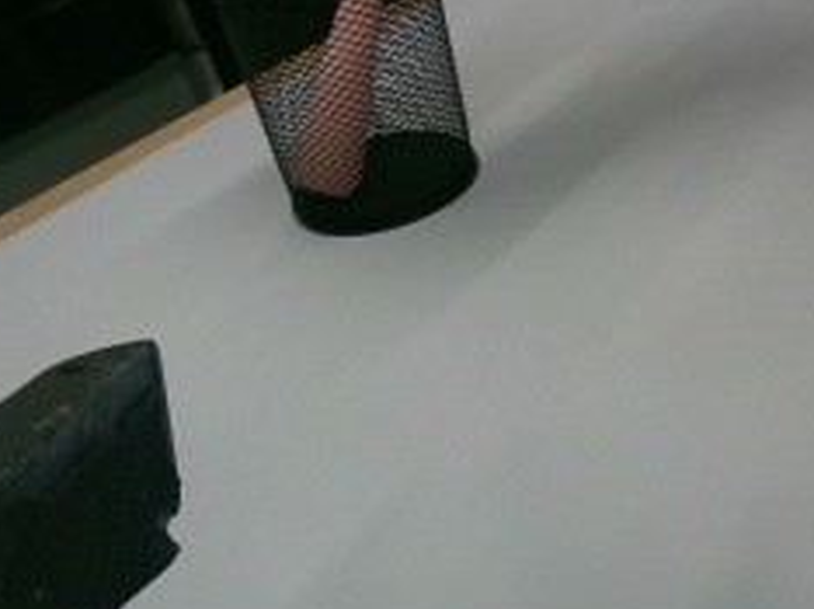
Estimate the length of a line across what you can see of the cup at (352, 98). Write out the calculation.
Real span ≈ 7.8 cm
Edge pixels: (262, 118), (455, 76)
Span in pixels = √((455 - 262)² + (118 - 76)²) = 198 px
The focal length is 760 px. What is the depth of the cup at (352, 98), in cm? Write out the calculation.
Depth = focal length · real span / span in pixels = 760 · 7.8 / 198 = 29.9 cm
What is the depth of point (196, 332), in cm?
28.0
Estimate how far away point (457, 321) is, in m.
0.251
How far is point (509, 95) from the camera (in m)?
0.392
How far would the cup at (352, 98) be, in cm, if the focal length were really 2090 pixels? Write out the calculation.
Depth = focal length · real span / span in pixels = 2090 · 7.8 / 198 = 82.3 cm
